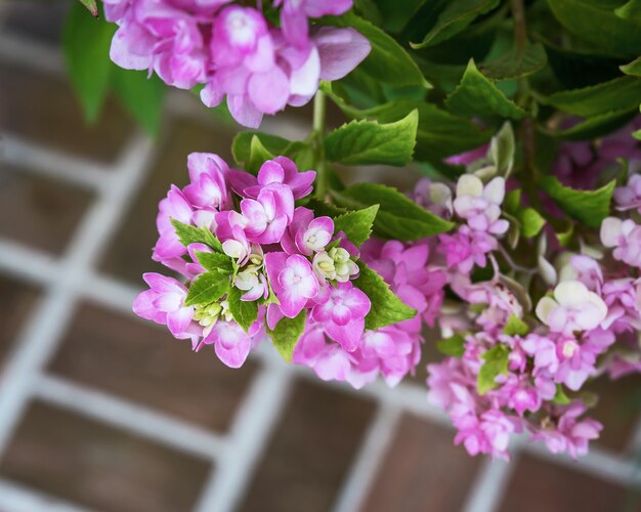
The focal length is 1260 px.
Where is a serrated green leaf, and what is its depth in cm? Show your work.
Position in the image: (393, 212)
Edges: (332, 192), (445, 231)
Span in the image = sqrt((445 - 332)^2 + (231 - 192)^2) = 120 px
Real span ≈ 6.5 cm
Distance = focal length * real span / span in the image = 1260 * 6.5 / 120 = 68.2 cm
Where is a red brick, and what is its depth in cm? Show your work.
Position in the image: (150, 368)
Edges: (63, 337), (240, 400)
Span in the image = sqrt((240 - 63)^2 + (400 - 337)^2) = 188 px
Real span ≈ 20.0 cm
Distance = focal length * real span / span in the image = 1260 * 20.0 / 188 = 134.0 cm
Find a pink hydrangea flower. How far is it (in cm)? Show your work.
Position in the image: (571, 308)
Edges: (537, 309), (606, 307)
Span in the image = sqrt((606 - 537)^2 + (309 - 307)^2) = 69 px
Real span ≈ 3.6 cm
Distance = focal length * real span / span in the image = 1260 * 3.6 / 69 = 65.7 cm
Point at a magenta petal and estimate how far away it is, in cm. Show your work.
Position in the image: (340, 51)
Edges: (321, 69), (359, 34)
Span in the image = sqrt((359 - 321)^2 + (69 - 34)^2) = 52 px
Real span ≈ 2.4 cm
Distance = focal length * real span / span in the image = 1260 * 2.4 / 52 = 58.2 cm
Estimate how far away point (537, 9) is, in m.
0.768
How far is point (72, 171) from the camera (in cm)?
142.5
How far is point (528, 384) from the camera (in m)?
0.674
